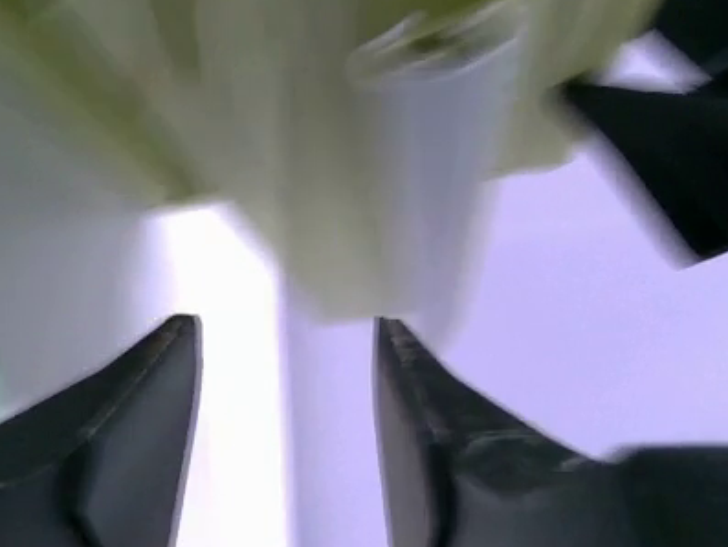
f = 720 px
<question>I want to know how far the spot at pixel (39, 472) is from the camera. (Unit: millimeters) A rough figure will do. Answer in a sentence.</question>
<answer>The range from the camera to the spot at pixel (39, 472) is 71 millimetres.</answer>
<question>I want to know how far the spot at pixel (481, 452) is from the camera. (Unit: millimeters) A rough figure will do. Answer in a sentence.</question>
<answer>The range from the camera to the spot at pixel (481, 452) is 81 millimetres.</answer>
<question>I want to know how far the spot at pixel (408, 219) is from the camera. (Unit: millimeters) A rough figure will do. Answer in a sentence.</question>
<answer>The range from the camera to the spot at pixel (408, 219) is 133 millimetres.</answer>
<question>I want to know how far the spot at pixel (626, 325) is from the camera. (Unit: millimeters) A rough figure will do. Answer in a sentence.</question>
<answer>The range from the camera to the spot at pixel (626, 325) is 684 millimetres.</answer>
